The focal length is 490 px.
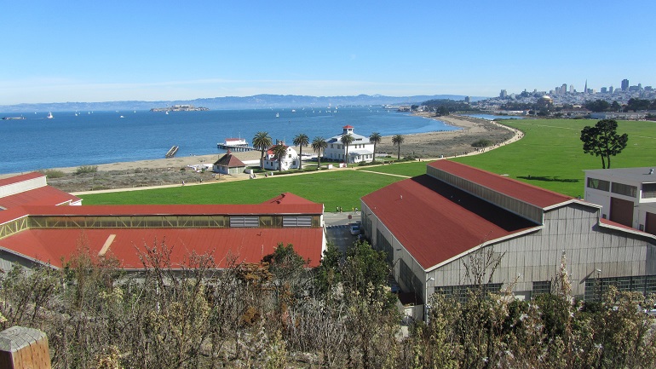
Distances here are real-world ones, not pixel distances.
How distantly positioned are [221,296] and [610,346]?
6.89m

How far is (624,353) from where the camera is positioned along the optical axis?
7895 mm

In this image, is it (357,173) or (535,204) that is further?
(357,173)

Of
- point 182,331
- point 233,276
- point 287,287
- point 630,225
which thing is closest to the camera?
point 182,331

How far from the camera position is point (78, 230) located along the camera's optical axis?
3009cm

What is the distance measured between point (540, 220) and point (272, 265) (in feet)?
43.4

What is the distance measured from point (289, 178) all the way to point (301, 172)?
6.30 metres

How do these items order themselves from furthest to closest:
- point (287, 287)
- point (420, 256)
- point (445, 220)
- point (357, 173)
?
point (357, 173) → point (445, 220) → point (420, 256) → point (287, 287)

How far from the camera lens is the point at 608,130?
62719 millimetres

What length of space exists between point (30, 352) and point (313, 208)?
27.9 metres

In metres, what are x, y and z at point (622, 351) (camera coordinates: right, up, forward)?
(4.83, -2.74, 8.05)

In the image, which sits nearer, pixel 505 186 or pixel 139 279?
pixel 139 279

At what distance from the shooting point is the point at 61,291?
16.7 metres

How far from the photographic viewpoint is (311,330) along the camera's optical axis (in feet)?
38.8

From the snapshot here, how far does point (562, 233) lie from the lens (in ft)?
79.0

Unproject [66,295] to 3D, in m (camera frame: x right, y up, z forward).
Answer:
(-8.13, -3.43, 15.22)

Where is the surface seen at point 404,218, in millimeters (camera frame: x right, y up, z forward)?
(4982, -2227, 32062)

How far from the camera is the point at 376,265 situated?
822 inches

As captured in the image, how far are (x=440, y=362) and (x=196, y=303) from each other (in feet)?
12.2

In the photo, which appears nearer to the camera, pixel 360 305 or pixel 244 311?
pixel 360 305

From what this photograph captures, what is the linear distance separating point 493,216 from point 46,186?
124 feet

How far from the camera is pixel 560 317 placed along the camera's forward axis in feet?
42.9

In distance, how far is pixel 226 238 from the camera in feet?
97.0
